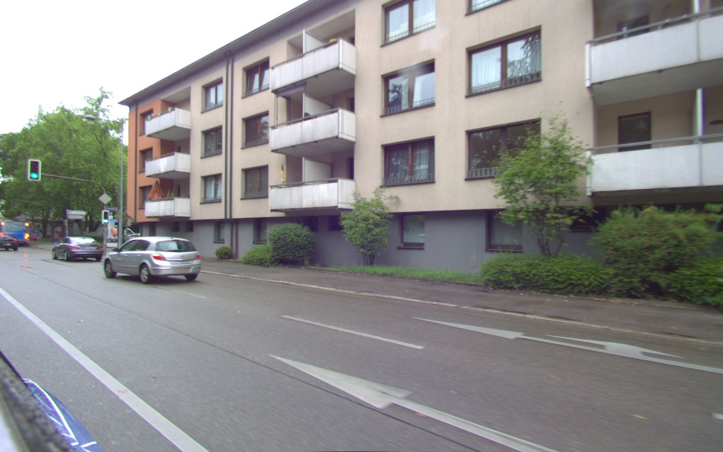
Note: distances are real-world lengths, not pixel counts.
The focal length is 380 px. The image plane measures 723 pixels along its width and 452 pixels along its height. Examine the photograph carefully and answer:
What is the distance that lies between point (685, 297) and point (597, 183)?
3.07 metres

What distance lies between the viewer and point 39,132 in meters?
40.3

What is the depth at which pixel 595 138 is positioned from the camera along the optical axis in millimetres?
10576

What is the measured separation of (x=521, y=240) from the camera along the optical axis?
1247cm

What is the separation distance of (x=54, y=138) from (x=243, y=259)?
35074mm

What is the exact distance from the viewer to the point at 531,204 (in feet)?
32.0

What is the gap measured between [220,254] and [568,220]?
57.6 feet

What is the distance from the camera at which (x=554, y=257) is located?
10053 mm

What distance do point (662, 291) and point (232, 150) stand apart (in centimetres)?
1971

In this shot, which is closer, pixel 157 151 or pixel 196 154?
pixel 196 154

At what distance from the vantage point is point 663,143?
10.3 metres

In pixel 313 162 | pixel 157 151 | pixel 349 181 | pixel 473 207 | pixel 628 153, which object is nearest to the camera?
pixel 628 153

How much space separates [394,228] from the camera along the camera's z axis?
14879 mm

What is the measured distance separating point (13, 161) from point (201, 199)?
49340 mm

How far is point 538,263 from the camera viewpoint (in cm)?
995

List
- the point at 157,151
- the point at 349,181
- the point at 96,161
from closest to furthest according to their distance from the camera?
the point at 349,181 → the point at 157,151 → the point at 96,161

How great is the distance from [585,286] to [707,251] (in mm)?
2362

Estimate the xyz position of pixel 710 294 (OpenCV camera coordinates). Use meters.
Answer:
(7.28, 1.39, 7.73)

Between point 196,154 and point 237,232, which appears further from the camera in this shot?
point 196,154

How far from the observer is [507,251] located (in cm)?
1219

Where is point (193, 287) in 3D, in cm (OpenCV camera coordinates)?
(-481, 181, 1112)

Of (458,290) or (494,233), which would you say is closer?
(458,290)

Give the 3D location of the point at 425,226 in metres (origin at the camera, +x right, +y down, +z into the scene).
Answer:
(2.64, 0.06, 14.26)
